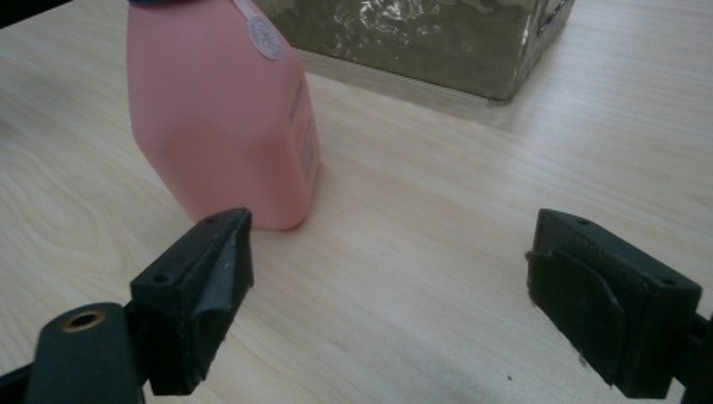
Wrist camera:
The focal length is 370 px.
What's the range from the camera to point (286, 354)? Tell me briefly.
Approximately 0.156 m.
Say the depth of point (466, 229). Tell me briefly.
0.187 m or so.
Of point (690, 345) and point (683, 184), which has the smaller depth? Tell me briefly.
Point (690, 345), by the look of it.
How far does the camera sit from point (281, 280)? Tell me briefly.
Around 0.179 m.
Estimate the true distance between point (281, 280) and point (466, 229). Tell me briefly.
I'd say 0.096 m.
How far is point (286, 354) located from point (690, 345)? Tell me briefly.
Approximately 0.134 m.
